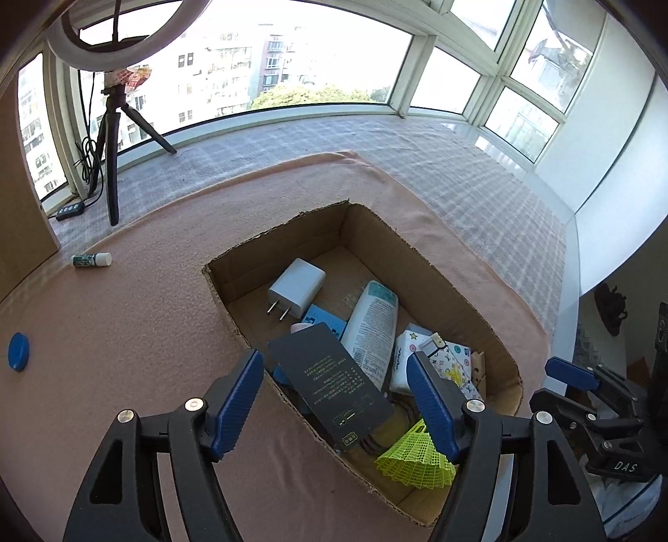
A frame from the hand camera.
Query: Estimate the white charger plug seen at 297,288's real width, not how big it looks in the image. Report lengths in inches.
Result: Around 1.5in
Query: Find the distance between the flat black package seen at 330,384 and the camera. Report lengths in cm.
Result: Around 17.9cm
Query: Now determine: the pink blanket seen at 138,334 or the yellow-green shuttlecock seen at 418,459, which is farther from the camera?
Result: The pink blanket
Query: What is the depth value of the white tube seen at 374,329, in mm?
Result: Around 218mm
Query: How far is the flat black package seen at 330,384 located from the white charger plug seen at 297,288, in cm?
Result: Around 8.9cm
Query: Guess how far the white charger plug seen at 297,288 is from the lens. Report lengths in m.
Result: Around 0.225m
